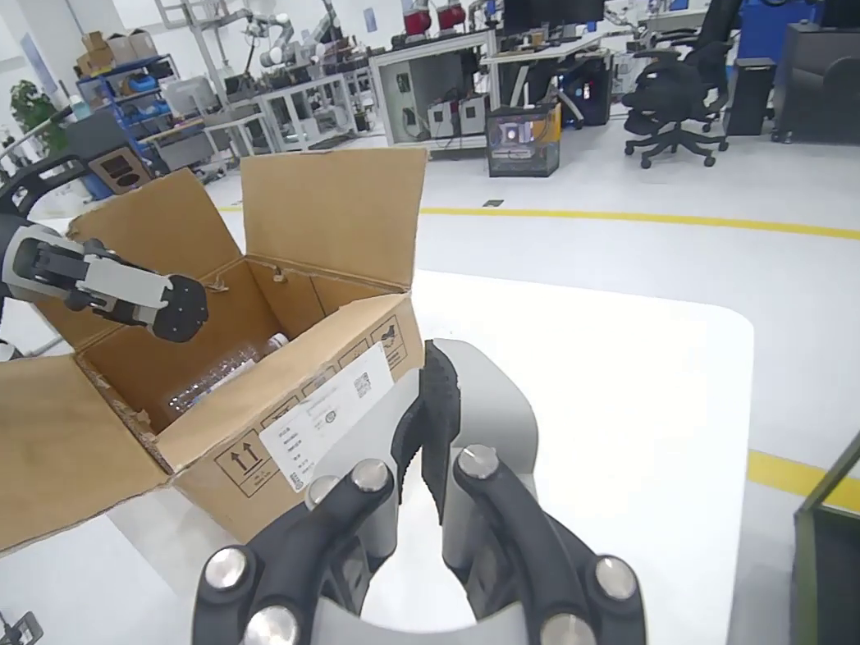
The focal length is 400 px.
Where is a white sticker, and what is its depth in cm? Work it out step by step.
Location: (299, 439)
Endpoints: (277, 464), (392, 375)
Span in the image = √((392 − 277)² + (464 − 375)²) = 145 px
True span ≈ 12.2 cm
Distance from the camera = focal length × true span / span in the image = 400 × 12.2 / 145 = 33.7 cm
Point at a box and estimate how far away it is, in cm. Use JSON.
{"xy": [143, 42], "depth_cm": 477.1}
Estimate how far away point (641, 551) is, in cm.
30.7
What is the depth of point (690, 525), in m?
0.313
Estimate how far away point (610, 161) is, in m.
2.692
